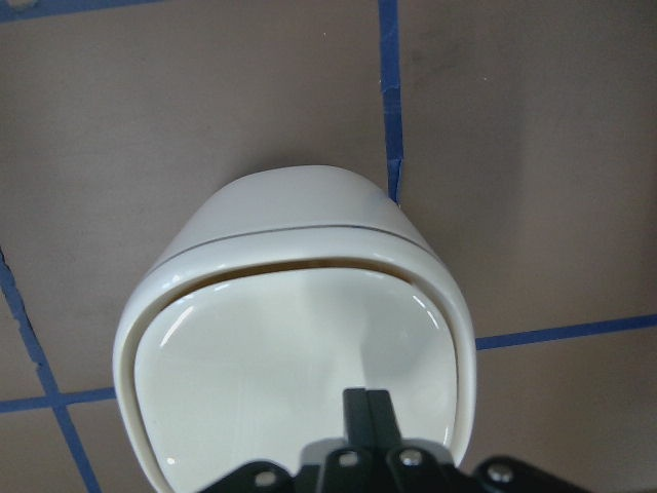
Give me the range from the camera to the spot at pixel 205,194. Measure in centimeters.
Answer:
27.3 cm
Identify whichever of the spot at pixel 244,221 and the spot at pixel 22,376 lies farther from the camera.
Answer:
the spot at pixel 22,376
Estimate how far from the lens the spot at pixel 313,63 is. Measure in centimeters.
Answer:
24.9 cm
Need depth of the spot at pixel 500,317 from the camera. Measure in centimeters.
Answer:
31.7 cm
Distance from camera: which is greater, the spot at pixel 111,212 or the spot at pixel 290,340?
Answer:
the spot at pixel 111,212
